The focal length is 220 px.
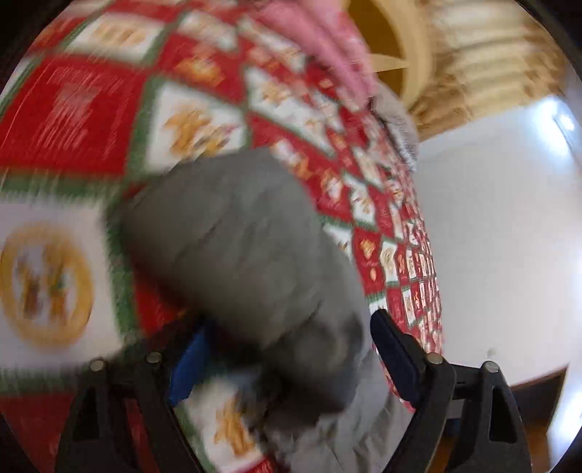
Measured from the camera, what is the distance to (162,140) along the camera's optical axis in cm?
11.3

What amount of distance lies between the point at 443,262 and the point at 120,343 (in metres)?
2.184

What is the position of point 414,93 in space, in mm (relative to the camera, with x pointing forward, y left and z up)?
(1010, -776, 996)

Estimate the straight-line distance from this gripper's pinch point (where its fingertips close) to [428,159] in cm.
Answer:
235.5

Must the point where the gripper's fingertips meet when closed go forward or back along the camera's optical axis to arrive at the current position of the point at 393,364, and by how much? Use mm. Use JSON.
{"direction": "back", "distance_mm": 46}

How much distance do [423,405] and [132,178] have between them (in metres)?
0.162

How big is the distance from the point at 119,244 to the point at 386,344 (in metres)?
0.137

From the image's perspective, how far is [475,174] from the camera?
150.6cm

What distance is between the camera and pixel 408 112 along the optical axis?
118.4 cm

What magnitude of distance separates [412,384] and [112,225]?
0.490ft

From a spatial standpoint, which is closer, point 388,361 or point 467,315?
point 388,361

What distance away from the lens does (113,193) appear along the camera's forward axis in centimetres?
8.6

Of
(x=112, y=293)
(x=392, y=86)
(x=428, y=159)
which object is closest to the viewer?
(x=112, y=293)

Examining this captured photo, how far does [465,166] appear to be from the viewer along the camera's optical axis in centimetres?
157.4

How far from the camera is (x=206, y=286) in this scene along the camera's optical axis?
0.086 metres

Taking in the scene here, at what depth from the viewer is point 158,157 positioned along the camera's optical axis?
110 mm

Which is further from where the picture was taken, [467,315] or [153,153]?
[467,315]

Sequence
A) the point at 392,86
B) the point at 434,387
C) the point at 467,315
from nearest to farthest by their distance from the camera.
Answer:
the point at 434,387, the point at 392,86, the point at 467,315

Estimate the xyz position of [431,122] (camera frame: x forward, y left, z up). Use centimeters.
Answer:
(124.0, -103.2, 94.8)

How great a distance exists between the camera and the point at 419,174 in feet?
6.160

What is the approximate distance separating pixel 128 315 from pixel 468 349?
236.3 centimetres

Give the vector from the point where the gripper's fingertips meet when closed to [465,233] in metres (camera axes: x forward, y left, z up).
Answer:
(1.459, -1.562, 0.183)

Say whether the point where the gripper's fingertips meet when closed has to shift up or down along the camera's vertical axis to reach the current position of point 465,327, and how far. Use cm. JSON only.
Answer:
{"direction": "down", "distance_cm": 67.2}

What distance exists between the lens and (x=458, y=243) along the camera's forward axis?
162.6 cm

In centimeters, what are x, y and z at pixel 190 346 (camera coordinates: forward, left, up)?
(7.5, 4.0, -3.8)

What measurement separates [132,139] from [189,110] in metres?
0.058
